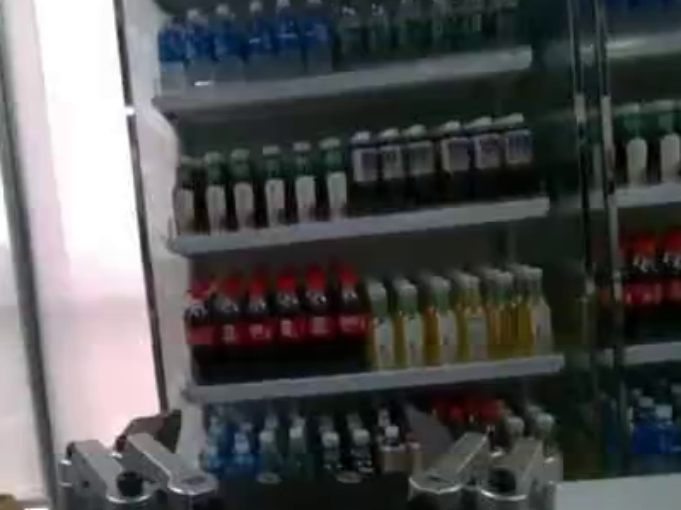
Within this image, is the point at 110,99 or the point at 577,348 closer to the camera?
the point at 577,348

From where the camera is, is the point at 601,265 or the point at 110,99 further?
the point at 110,99

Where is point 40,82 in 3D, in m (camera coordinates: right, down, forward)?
(-1.033, -0.596, 1.827)

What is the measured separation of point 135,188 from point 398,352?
2.319ft

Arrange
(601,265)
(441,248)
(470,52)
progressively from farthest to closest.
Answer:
(441,248) > (470,52) > (601,265)

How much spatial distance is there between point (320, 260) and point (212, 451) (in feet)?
1.983

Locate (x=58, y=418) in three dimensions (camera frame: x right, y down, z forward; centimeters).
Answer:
(-101.0, 58.9, 187.4)

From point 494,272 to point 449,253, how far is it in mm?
272

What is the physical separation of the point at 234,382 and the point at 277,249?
0.453m

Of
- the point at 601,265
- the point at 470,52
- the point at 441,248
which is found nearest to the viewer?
the point at 601,265

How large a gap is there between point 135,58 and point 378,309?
789 millimetres

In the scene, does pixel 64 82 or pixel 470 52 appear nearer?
pixel 470 52

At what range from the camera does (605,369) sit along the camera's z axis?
4.092 ft

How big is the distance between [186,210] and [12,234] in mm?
910

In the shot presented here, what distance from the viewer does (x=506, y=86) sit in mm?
1518

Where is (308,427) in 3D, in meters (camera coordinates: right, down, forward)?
(-0.086, 0.442, 1.426)

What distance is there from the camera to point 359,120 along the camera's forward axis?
162.0 centimetres

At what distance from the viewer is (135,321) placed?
1.886 meters

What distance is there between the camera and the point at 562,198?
1.308m

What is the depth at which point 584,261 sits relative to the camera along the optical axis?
125.2 cm

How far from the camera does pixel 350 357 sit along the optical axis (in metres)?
1.355

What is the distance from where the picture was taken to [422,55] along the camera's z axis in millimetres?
1420

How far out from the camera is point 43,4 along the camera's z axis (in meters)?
1.815
